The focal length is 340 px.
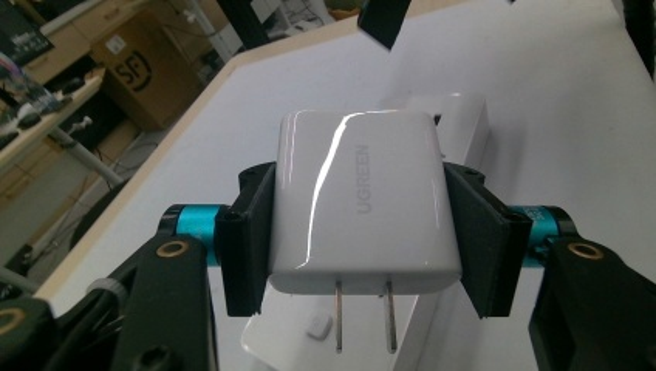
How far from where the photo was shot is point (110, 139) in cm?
243.8

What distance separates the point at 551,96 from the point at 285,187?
25.8 centimetres

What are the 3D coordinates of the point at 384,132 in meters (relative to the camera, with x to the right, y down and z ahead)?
(0.015, -0.014, 0.090)

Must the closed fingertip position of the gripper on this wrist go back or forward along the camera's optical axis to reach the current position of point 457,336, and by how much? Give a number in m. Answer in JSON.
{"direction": "forward", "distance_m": 0.058}

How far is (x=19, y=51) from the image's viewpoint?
4.549 ft

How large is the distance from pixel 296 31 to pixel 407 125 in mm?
2358

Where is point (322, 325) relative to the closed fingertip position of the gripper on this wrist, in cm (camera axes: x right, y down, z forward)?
(-1.2, 6.3, 5.6)

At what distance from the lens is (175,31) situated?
2.578 meters

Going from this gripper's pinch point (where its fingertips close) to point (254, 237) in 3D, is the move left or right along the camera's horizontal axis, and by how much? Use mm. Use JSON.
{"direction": "left", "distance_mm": 24}

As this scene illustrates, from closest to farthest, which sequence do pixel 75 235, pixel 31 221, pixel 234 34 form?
pixel 75 235, pixel 31 221, pixel 234 34

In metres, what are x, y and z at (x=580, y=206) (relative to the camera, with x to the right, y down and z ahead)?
(0.144, 0.012, 0.190)

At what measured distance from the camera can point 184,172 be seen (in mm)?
406

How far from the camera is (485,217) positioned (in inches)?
2.67

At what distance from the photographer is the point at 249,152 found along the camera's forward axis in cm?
37.4

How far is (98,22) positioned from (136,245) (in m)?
2.748

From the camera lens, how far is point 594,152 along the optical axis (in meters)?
0.209

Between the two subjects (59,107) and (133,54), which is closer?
(59,107)

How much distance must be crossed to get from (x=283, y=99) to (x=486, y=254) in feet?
1.291

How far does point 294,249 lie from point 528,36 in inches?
13.68

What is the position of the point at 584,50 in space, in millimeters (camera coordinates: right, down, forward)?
(209, -111, 273)

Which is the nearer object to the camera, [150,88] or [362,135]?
[362,135]

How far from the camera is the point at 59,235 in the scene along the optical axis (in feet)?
6.481

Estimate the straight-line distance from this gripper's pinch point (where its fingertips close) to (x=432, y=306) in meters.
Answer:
0.097

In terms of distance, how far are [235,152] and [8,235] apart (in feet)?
5.359

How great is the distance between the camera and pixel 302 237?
7.5 centimetres

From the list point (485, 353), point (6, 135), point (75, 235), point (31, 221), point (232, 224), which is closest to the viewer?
point (232, 224)

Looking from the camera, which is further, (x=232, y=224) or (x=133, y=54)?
(x=133, y=54)
